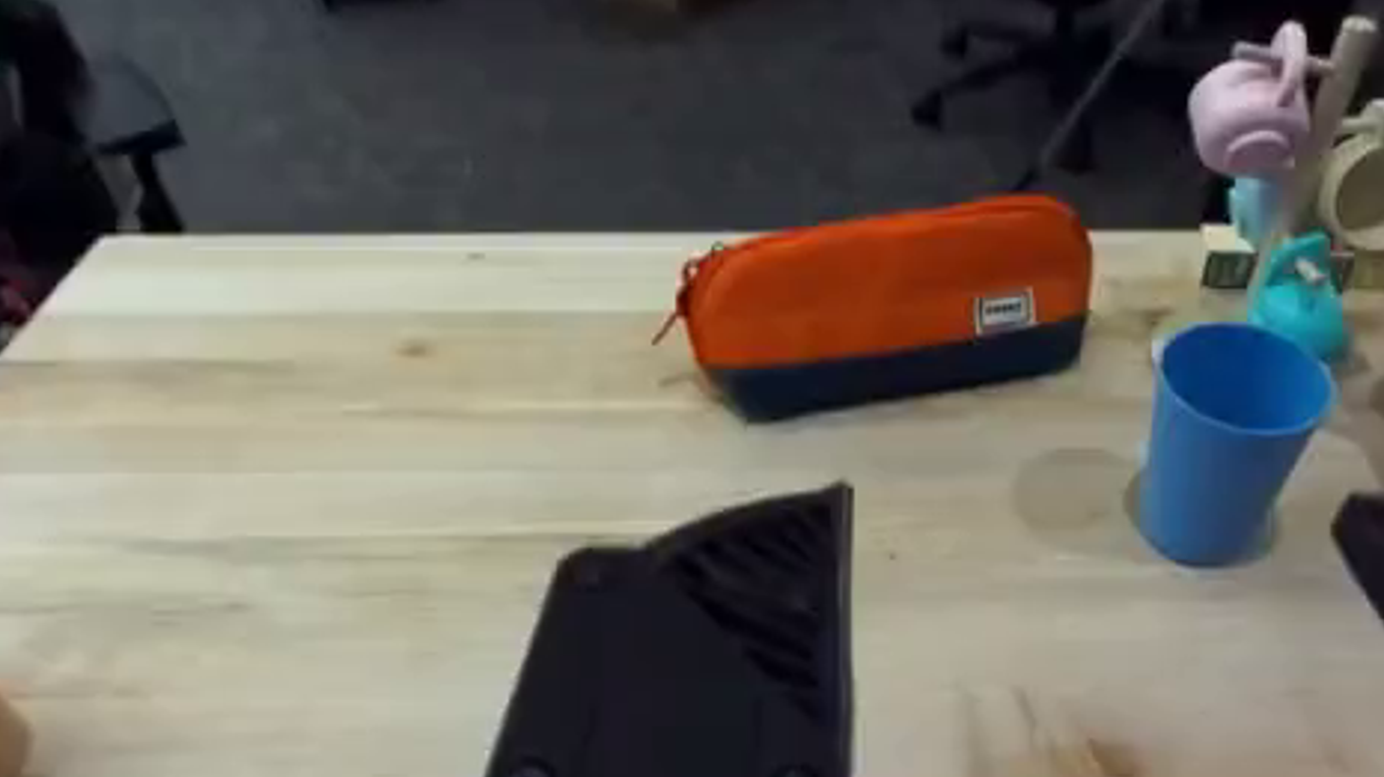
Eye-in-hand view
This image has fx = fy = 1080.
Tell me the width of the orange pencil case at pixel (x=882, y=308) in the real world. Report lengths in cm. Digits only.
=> 10.2
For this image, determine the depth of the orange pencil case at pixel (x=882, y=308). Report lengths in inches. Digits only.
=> 23.1
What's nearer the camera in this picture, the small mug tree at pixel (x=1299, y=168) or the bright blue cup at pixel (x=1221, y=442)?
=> bright blue cup
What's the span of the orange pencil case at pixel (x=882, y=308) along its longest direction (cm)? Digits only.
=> 23.0
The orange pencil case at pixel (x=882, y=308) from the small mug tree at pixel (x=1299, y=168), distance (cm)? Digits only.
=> 22.5
